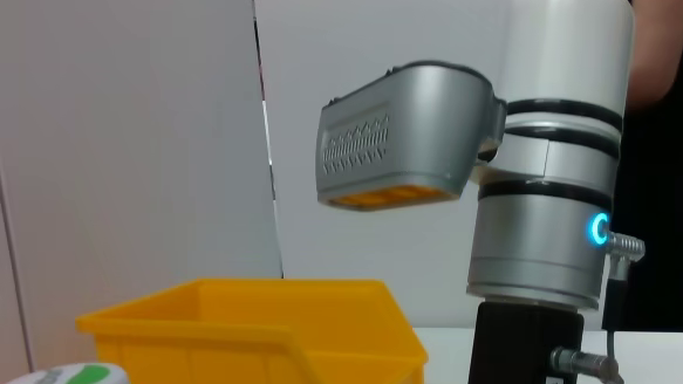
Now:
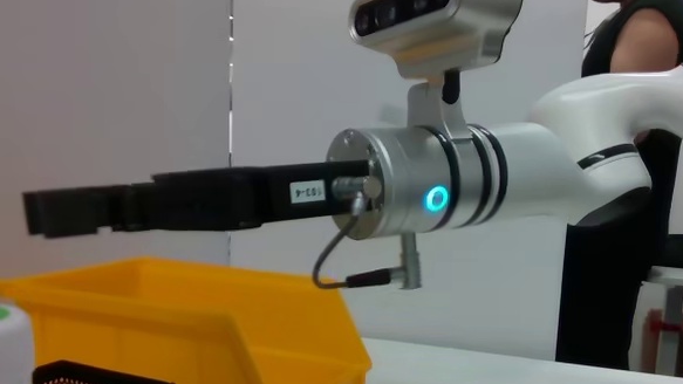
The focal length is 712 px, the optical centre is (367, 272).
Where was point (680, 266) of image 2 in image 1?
out of view
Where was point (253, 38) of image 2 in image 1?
[278, 51]
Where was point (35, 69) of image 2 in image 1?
[82, 116]
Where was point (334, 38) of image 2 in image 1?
[356, 41]
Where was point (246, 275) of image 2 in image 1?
[299, 285]
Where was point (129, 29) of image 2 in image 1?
[162, 64]
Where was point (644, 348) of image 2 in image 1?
out of view
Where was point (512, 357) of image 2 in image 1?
hidden
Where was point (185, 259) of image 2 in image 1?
[240, 272]
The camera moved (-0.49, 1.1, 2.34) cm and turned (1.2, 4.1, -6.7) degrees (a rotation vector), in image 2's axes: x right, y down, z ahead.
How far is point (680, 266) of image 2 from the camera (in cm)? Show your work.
Same point in image 1: out of view, so can't triangulate
Depth by eye ≈ 200.4 cm
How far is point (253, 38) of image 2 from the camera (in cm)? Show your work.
Same point in image 1: (278, 51)
Lens distortion: small
Without the rotation = (278, 51) rotated by (-1.2, -4.1, 6.7) degrees = (252, 53)
Shift in y = 53 − 38 = 15 px
Pixels from centre = 53 − 272 = -219 px
Depth = (focal length × move down − pixels from centre × move ahead) / shift = (712 × 1.1 − (-219) × 2.34) / 15 = (783.2 − (-512.46)) / 15 = 1295.66 / 15 = 86.4 cm
